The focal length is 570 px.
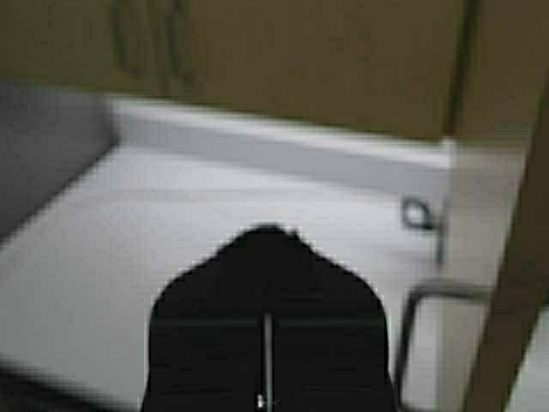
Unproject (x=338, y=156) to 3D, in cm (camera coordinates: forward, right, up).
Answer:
(109.4, 12.3, 12.8)

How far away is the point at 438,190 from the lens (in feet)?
3.42

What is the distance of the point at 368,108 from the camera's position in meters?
0.65

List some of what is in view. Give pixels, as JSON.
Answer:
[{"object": "metal bar handle", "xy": [406, 336]}]

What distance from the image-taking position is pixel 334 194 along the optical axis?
1142 millimetres

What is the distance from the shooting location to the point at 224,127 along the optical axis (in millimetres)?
1170

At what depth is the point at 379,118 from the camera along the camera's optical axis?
25.72 inches

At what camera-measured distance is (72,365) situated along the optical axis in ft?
2.79

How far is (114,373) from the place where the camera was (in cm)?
82.7

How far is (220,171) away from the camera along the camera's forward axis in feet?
4.08
